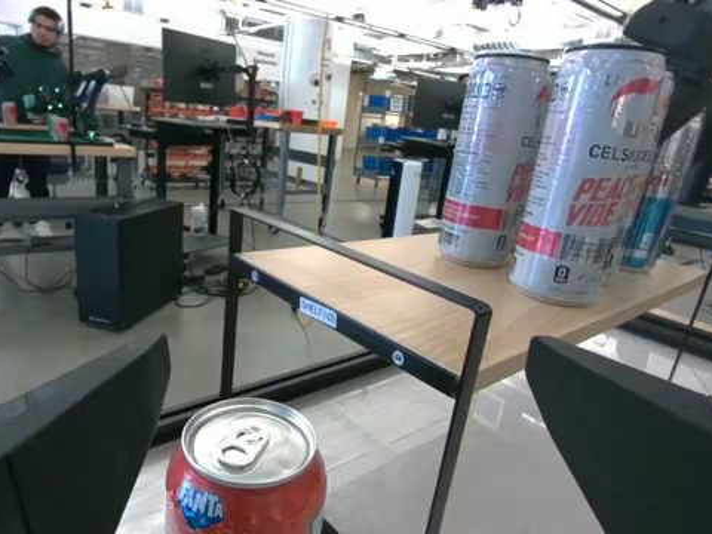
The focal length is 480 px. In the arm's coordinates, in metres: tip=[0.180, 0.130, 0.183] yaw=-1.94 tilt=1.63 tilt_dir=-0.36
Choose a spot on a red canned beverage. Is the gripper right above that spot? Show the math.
Red canned beverage: pixel (245, 488)
Where the gripper would land: below the picture
Offset right in the picture ≈ -0.023 m
Offset up in the picture ≈ 0.041 m
Picture right, in the arm's axes = (cos(yaw), sin(yaw)) = (cos(-1.94), sin(-1.94)) = (-0.361, -0.933)
Picture up, in the arm's axes = (-sin(yaw), cos(yaw)) = (0.933, -0.361)
Move = offset right × picture right + offset up × picture up = -0.023 × (-0.361, -0.933) + 0.041 × (0.933, -0.361) = (0.047, 0.007) m
New position = tip + move = (0.180, 0.130) + (0.047, 0.007) = (0.227, 0.137) m
Distance to move = √(0.047² + 0.007²) = 0.048 m
Lined up (within 0.02 m)? 0.048 ≥ 0.02, so no
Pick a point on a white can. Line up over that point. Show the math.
White can: pixel (607, 86)
Where the gripper would land: below the picture
Offset right in the picture ≈ 0.165 m
Offset up in the picture ≈ 0.217 m
Picture right, in the arm's axes = (cos(yaw), sin(yaw)) = (cos(-1.94), sin(-1.94)) = (-0.361, -0.933)
Picture up, in the arm's axes = (-sin(yaw), cos(yaw)) = (0.933, -0.361)
Move = offset right × picture right + offset up × picture up = 0.165 × (-0.361, -0.933) + 0.217 × (0.933, -0.361) = (0.143, -0.232) m
New position = tip + move = (0.180, 0.130) + (0.143, -0.232) = (0.323, -0.102) m
Distance to move = √(0.143² + (-0.232)²) = 0.273 m
Lined up before moving (within 0.02 m)? 0.273 ≥ 0.02, so no
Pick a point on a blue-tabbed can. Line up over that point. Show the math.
Blue-tabbed can: pixel (677, 155)
Where the gripper would land: below the picture
Offset right in the picture ≈ 0.288 m
Offset up in the picture ≈ 0.306 m
Picture right, in the arm's axes = (cos(yaw), sin(yaw)) = (cos(-1.94), sin(-1.94)) = (-0.361, -0.933)
Picture up, in the arm's axes = (-sin(yaw), cos(yaw)) = (0.933, -0.361)
Move = offset right × picture right + offset up × picture up = 0.288 × (-0.361, -0.933) + 0.306 × (0.933, -0.361) = (0.182, -0.379) m
New position = tip + move = (0.180, 0.130) + (0.182, -0.379) = (0.362, -0.249) m
Distance to move = √(0.182² + (-0.379)²) = 0.420 m
Lined up before moving (within 0.02 m)? 0.420 ≥ 0.02, so no
